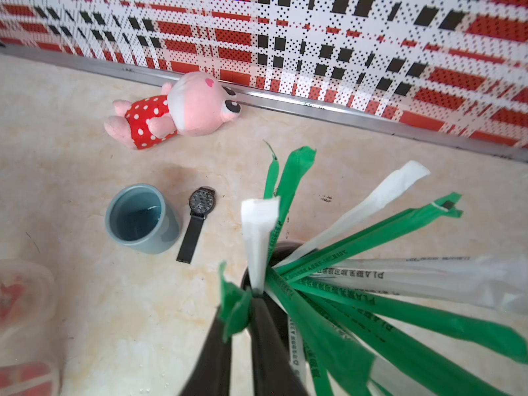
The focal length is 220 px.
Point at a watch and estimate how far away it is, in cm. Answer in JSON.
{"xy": [202, 198], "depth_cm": 35.0}
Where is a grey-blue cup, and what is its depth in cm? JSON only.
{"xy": [141, 219], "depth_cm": 32.9}
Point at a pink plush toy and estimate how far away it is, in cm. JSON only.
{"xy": [195, 105], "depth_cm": 32.9}
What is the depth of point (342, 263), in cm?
18.9
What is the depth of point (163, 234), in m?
0.28
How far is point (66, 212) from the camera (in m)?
0.36
